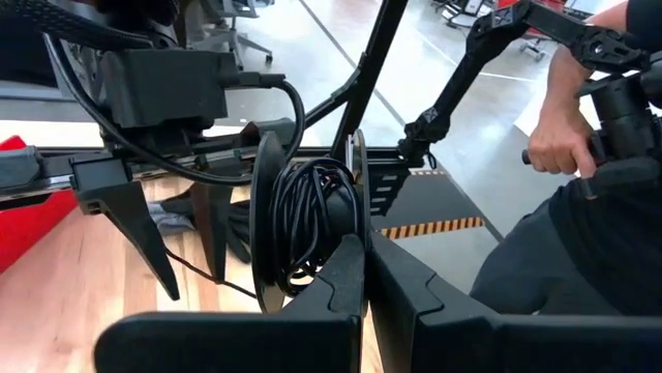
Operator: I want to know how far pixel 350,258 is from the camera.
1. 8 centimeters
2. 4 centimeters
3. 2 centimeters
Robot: 1
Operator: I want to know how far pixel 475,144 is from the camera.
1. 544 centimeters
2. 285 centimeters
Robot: 2
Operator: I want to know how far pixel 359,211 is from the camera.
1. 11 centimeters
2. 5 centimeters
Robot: 1
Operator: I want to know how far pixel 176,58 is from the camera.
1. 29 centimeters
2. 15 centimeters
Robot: 2
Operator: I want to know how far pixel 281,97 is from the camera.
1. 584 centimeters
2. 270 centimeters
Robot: 2
